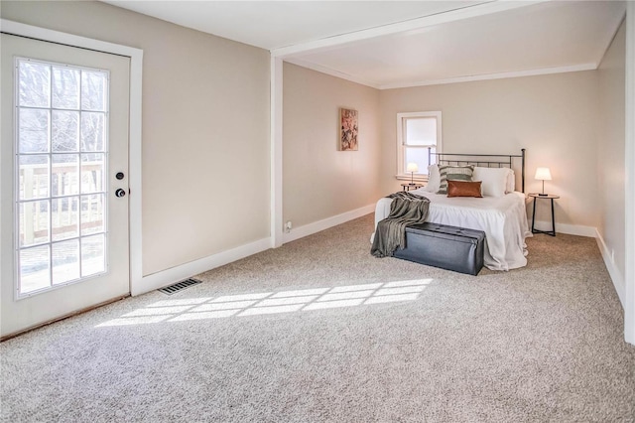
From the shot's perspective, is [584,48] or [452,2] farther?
[584,48]

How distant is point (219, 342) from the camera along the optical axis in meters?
2.66

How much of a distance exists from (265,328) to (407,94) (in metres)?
5.52

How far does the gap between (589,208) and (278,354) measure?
17.2 feet

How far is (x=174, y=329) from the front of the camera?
9.34 ft

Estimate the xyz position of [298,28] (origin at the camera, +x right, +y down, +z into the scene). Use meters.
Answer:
(-0.19, -1.81, 3.82)

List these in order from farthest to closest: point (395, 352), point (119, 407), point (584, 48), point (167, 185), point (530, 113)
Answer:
1. point (530, 113)
2. point (584, 48)
3. point (167, 185)
4. point (395, 352)
5. point (119, 407)

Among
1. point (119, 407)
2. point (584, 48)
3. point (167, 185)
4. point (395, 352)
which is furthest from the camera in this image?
point (584, 48)

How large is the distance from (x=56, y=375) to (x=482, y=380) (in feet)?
8.11

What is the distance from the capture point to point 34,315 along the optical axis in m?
2.83

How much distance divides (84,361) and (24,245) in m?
1.00

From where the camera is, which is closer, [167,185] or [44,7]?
[44,7]

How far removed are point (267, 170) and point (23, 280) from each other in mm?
2787

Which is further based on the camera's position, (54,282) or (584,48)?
(584,48)

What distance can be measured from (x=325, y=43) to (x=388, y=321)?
293 cm

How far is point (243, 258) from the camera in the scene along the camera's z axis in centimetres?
457

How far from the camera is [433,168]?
19.8 feet

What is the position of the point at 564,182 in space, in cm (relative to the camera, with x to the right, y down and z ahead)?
(365, -43, 571)

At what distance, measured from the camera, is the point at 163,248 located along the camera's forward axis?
12.2ft

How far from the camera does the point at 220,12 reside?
3352mm

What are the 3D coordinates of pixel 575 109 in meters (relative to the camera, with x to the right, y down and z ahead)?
(3.69, -1.45, 5.50)

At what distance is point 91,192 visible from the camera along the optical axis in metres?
3.12

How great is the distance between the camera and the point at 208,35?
13.0 ft
